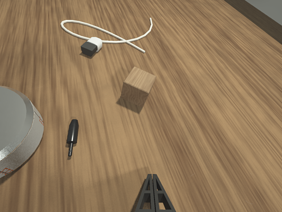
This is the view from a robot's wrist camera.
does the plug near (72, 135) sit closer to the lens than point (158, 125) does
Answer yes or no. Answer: Yes.
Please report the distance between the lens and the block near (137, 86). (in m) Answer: The depth is 0.170 m.
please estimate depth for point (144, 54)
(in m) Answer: 0.267 m.
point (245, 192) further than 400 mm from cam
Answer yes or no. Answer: No.
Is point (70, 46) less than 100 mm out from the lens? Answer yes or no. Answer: No.
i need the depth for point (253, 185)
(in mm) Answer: It's about 169 mm away.
